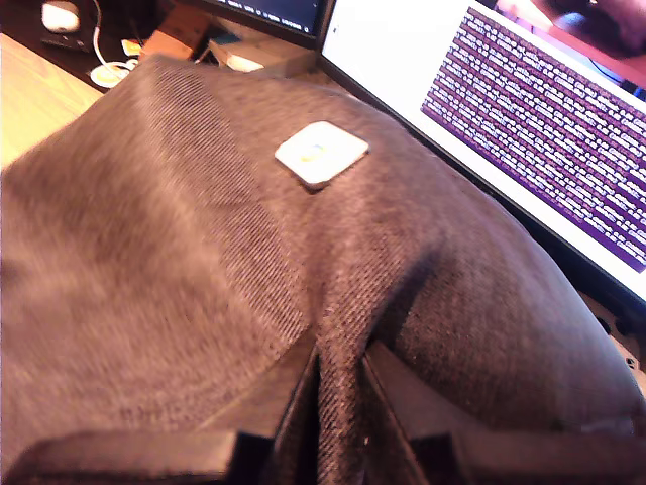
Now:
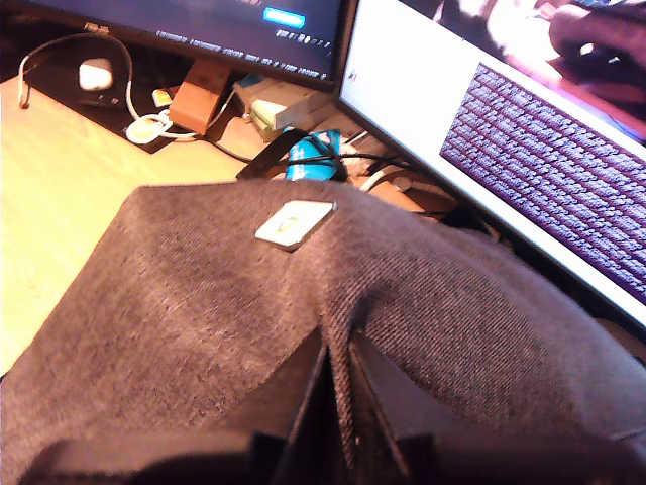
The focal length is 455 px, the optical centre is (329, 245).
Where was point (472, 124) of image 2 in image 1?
[455, 75]
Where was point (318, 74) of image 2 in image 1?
[300, 27]
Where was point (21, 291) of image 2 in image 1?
out of view
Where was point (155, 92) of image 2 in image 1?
[124, 42]
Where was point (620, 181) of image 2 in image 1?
[596, 125]
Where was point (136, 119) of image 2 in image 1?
[102, 64]
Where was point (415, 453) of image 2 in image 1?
on the gripper
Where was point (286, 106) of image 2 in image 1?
[262, 65]
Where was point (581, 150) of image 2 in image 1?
[561, 95]
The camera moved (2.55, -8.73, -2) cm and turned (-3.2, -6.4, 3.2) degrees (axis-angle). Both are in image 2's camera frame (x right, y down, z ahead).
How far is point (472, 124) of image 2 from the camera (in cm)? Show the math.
Match in image 1: (455, 75)
Lens distortion: small
Without the rotation = (455, 75) rotated by (3.2, 6.4, -3.2) degrees = (504, 30)
Parallax in y = 30 - 124 = -94 px
Pixels from centre = 30 - 245 = -215 px
Depth = (focal length * move down - pixels from centre * move ahead) / parallax = (455 * (-8.73) - (-215) * (-2)) / (-94) = (-3972.15 - 430) / (-94) = -4402.15 / (-94) = 46.8 cm
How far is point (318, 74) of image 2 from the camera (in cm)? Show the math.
Match in image 1: (300, 27)
Lens distortion: small
Without the rotation = (300, 27) rotated by (3.2, 6.4, -3.2) degrees = (338, -4)
Parallax in y = -4 - 74 = -78 px
Pixels from centre = -4 - 245 = -249 px
Depth = (focal length * move down - pixels from centre * move ahead) / parallax = (455 * (-8.73) - (-249) * (-2)) / (-78) = (-3972.15 - 498) / (-78) = -4470.15 / (-78) = 57.3 cm
